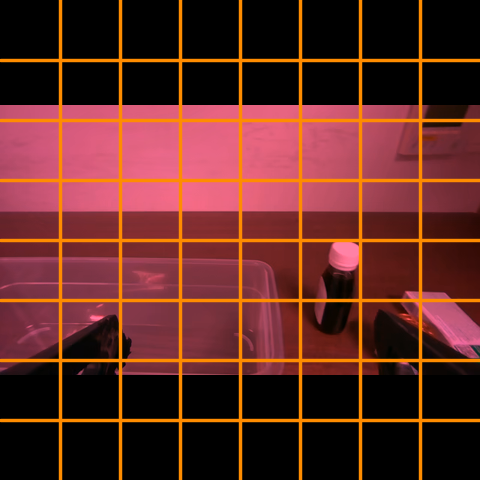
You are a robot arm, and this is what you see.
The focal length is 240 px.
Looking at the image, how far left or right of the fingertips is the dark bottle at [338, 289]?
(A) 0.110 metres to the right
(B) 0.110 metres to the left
A
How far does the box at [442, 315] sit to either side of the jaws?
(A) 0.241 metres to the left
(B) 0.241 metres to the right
B
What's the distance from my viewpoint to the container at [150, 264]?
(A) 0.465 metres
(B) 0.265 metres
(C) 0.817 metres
B
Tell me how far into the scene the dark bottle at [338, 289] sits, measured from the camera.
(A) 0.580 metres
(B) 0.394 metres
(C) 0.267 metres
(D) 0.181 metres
C
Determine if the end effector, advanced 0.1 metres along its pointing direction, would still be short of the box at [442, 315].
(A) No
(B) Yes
B
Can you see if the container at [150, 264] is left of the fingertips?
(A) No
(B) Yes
B
